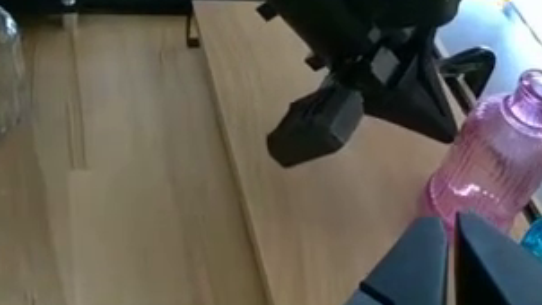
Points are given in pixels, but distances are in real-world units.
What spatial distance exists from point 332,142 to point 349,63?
0.203 ft

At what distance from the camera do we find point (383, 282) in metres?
0.075

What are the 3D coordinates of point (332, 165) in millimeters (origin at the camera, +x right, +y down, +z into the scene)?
(45, 9, 415)

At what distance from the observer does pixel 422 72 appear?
0.351 m

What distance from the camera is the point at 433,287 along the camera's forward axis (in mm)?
72

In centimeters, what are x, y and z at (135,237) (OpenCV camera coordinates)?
(-8.5, 5.6, 40.8)

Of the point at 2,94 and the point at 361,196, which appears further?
the point at 2,94

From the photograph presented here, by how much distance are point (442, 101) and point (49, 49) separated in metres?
0.324

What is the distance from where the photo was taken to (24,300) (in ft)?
1.219

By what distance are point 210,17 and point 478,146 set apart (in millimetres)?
269

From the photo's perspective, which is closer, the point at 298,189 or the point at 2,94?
the point at 298,189

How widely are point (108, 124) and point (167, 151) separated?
0.050 metres

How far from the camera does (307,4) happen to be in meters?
0.318

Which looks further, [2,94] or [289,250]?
[2,94]

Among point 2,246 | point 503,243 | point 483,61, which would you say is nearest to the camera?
point 503,243

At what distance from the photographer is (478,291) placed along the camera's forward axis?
7.6 centimetres

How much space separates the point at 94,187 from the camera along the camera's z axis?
16.91 inches

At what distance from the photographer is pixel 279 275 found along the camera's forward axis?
35.4cm

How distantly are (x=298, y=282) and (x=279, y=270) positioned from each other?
1.4 cm

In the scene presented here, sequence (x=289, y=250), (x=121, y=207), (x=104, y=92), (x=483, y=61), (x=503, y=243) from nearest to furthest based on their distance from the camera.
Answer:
1. (x=503, y=243)
2. (x=289, y=250)
3. (x=121, y=207)
4. (x=104, y=92)
5. (x=483, y=61)

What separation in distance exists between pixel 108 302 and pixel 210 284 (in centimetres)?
6.0

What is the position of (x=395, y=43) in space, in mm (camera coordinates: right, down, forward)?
(75, -65, 339)

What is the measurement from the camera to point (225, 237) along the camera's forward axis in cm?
41.7
